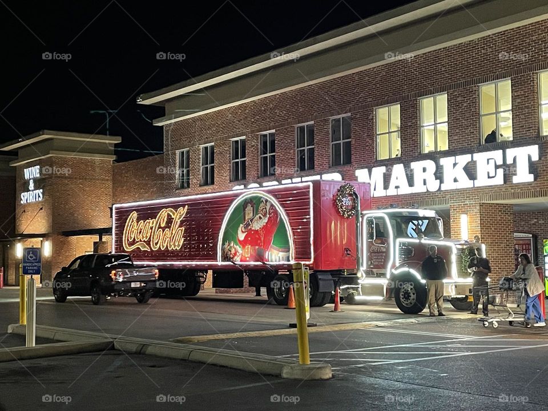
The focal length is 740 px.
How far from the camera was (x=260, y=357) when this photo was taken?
1012 centimetres

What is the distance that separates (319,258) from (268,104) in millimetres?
11505

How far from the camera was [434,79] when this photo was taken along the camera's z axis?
24828 millimetres

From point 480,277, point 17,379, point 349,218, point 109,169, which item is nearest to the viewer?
point 17,379

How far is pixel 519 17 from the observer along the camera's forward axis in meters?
21.9

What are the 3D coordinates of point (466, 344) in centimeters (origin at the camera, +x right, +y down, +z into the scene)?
(337, 244, 1303)

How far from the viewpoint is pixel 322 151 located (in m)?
29.1

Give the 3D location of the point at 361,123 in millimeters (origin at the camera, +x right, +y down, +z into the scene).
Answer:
(3209, -3020, 27406)

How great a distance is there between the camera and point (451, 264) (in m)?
20.2

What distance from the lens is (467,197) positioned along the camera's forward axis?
77.3 ft

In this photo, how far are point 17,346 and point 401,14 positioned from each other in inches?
701

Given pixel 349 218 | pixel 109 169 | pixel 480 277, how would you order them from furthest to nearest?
pixel 109 169, pixel 349 218, pixel 480 277

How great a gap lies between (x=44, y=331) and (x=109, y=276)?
10007 mm

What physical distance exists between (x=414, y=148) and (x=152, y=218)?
1076cm

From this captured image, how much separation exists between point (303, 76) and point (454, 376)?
21.8 meters

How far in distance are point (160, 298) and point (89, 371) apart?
19.2 meters

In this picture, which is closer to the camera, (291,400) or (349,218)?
(291,400)

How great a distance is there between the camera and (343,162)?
28.4m

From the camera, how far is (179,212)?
2809 cm

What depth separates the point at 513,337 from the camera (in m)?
14.3

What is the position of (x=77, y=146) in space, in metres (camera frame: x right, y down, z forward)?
(-11.88, -3.55, 45.06)

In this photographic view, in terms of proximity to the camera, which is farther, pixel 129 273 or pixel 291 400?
pixel 129 273

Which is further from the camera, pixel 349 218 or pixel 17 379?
pixel 349 218
